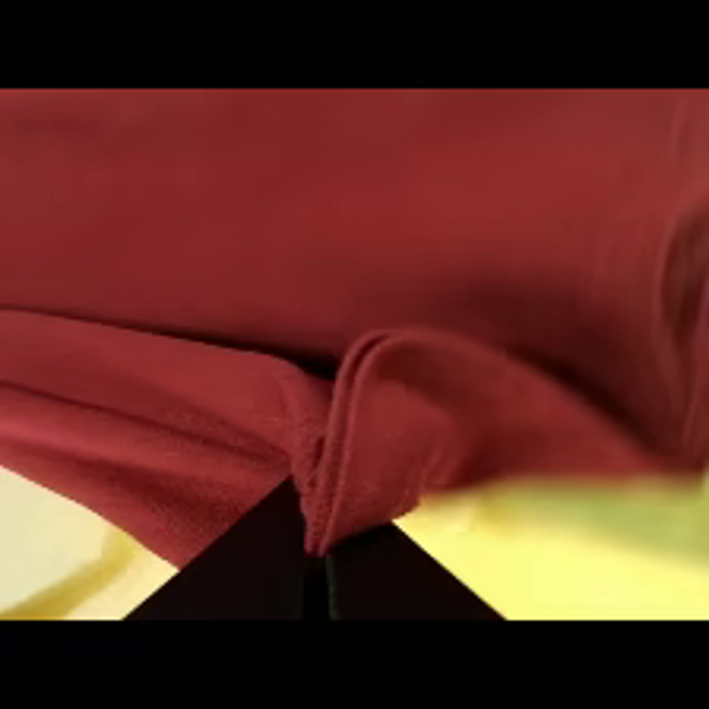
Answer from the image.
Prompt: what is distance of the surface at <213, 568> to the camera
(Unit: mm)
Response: 135 mm

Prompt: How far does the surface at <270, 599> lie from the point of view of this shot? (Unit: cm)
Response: 13 cm

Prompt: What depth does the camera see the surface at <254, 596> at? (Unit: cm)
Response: 13 cm

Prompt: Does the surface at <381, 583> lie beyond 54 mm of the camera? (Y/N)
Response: Y

